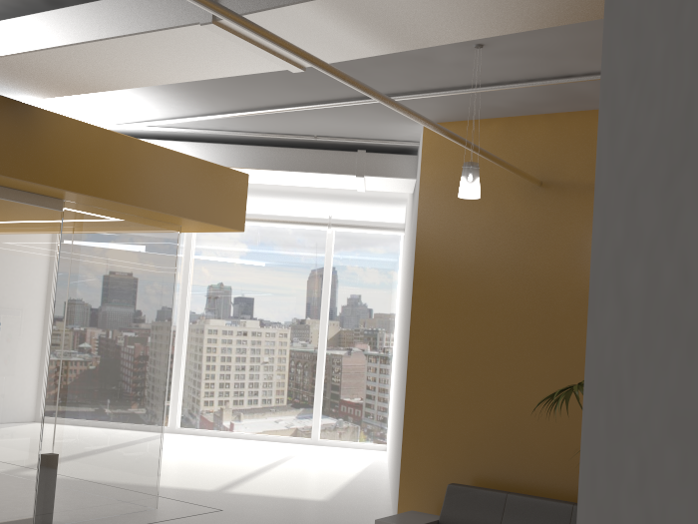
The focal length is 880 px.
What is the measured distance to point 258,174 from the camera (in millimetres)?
11231

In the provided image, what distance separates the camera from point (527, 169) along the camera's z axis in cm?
903

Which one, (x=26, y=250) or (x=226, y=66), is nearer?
(x=226, y=66)

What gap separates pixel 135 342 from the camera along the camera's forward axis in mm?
9714

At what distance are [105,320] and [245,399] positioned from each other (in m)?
8.49

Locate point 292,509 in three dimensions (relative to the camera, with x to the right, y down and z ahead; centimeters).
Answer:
(-68, 300, 1065)

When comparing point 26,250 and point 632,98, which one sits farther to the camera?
point 26,250

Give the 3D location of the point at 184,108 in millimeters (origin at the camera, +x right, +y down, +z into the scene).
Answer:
(-1812, -1695, 9744)

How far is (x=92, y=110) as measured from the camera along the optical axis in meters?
10.1

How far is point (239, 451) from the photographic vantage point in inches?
613

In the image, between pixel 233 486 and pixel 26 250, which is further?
pixel 233 486

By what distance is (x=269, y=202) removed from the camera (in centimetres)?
1607

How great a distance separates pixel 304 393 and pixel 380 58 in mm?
10876

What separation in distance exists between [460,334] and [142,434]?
3.72 metres

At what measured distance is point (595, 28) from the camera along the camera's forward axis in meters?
6.62

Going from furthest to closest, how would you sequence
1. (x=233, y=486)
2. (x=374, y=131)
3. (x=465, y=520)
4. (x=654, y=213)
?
(x=233, y=486), (x=374, y=131), (x=465, y=520), (x=654, y=213)

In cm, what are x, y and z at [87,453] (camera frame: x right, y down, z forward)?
(-274, 201, 915)

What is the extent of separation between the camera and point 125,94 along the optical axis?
9322 millimetres

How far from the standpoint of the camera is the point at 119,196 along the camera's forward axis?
8842 mm

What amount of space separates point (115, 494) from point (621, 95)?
9.08 metres

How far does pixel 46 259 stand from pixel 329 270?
936 centimetres

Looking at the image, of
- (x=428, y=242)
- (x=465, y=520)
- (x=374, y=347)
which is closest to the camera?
(x=465, y=520)

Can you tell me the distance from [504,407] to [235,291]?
971cm
